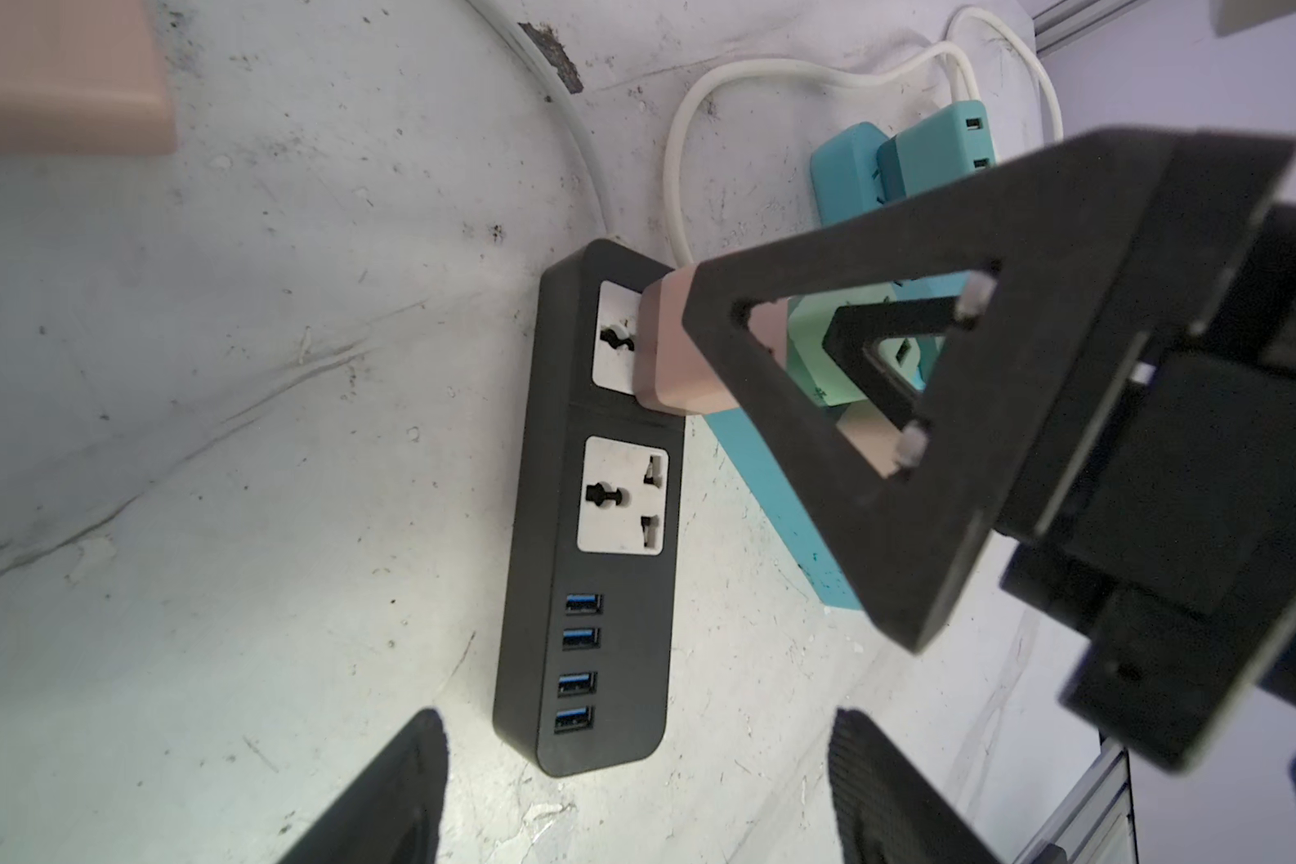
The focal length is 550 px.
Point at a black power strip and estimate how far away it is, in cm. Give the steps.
Location: (592, 553)
Endpoints: (516, 501), (677, 518)
Span in pixels = √((677 − 516)² + (518 − 501)²) = 162 px
Actual span ≈ 5.6 cm
Depth = focal length × actual span / span in pixels = 550 × 5.6 / 162 = 19.0 cm
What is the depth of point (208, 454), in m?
0.14
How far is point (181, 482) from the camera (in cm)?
13.9
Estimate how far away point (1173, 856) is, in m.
0.57
